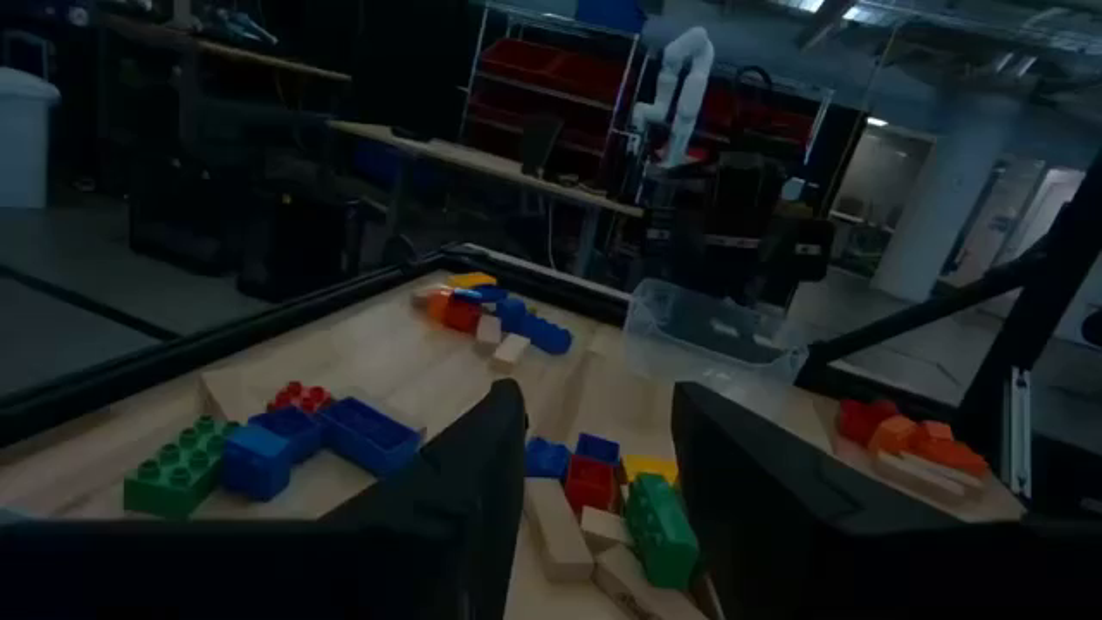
* **lens-to-green brick at (169, 483) distance:** 11 inches
* **lens-to-tan wooden block at (569, 558) distance:** 12 inches
* **distance from camera to the pale plastic bin at (28, 178):** 109 inches
